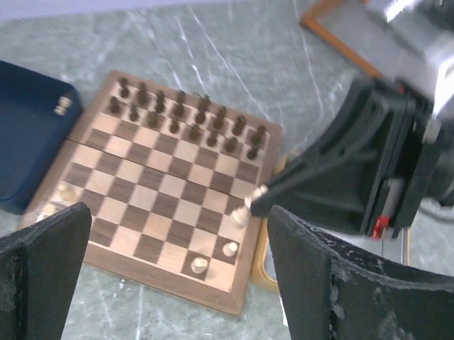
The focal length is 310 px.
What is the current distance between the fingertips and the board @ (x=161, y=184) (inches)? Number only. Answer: 10.5
